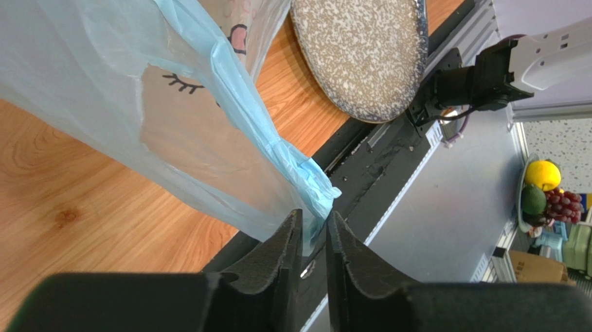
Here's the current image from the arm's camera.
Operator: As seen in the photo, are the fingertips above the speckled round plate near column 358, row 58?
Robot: No.
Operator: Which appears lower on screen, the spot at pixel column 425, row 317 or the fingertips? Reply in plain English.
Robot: In the picture, the spot at pixel column 425, row 317 appears lower than the fingertips.
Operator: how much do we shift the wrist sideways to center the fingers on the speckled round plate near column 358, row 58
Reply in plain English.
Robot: The side offset from the fingertips to the speckled round plate near column 358, row 58 works out to 5.5 centimeters right.
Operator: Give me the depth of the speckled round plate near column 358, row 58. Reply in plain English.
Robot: Seen from the camera, the speckled round plate near column 358, row 58 lies at a depth of 42.0 centimeters.
